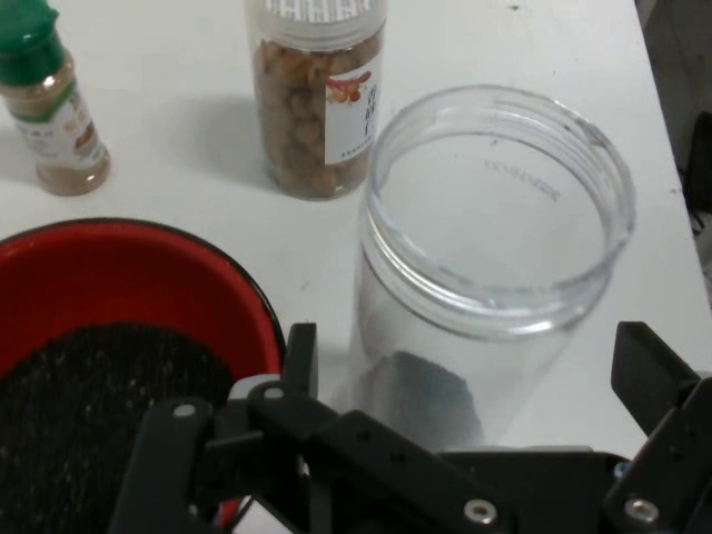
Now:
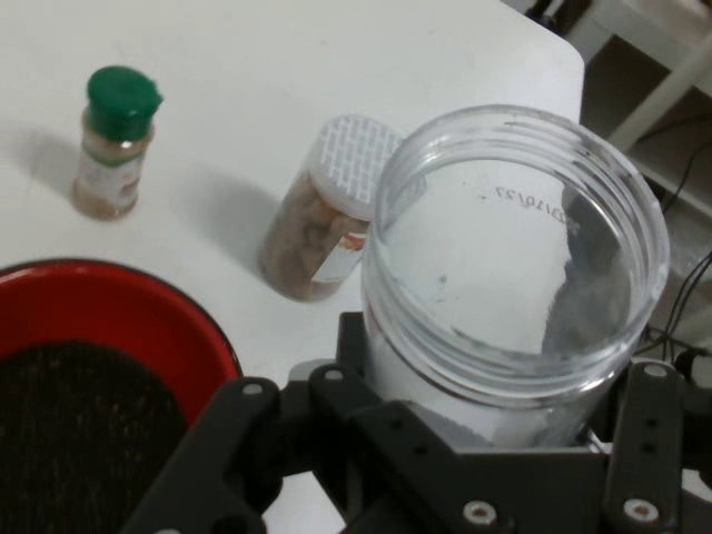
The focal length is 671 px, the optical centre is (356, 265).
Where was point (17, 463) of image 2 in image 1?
[23, 480]
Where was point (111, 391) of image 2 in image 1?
[127, 366]
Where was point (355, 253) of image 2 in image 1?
[354, 104]
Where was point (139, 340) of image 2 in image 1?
[144, 301]
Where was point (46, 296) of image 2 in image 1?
[12, 286]
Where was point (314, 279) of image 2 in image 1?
[328, 163]
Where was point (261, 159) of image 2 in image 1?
[239, 65]
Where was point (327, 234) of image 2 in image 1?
[311, 94]
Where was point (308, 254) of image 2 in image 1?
[304, 131]
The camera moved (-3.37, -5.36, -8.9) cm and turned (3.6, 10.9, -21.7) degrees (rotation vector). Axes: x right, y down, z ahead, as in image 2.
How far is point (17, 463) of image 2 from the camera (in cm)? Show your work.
Same point in image 1: (23, 480)
Lens distortion: small
Without the rotation = (23, 480) rotated by (-3.6, -10.9, 21.7) degrees = (-238, 372)
Shift in x = -238 − 17 = -255 px
Pixels from centre = -238 − 356 = -594 px
Depth = (focal length × move right − pixels from centre × move ahead) / shift = (671 × (-3.37) − (-594) × (-8.9)) / (-255) = (-2261.27 − 5286.6) / (-255) = -7547.87 / (-255) = 29.6 cm
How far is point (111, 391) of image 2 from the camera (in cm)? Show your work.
Same point in image 1: (127, 366)
Lens distortion: small
Without the rotation = (127, 366) rotated by (-3.6, -10.9, 21.7) degrees = (-60, 293)
Shift in x = -60 − 111 = -171 px
Pixels from centre = -60 − 356 = -416 px
Depth = (focal length × move right − pixels from centre × move ahead) / shift = (671 × (-3.37) − (-416) × (-8.9)) / (-171) = (-2261.27 − 3702.4) / (-171) = -5963.67 / (-171) = 34.9 cm
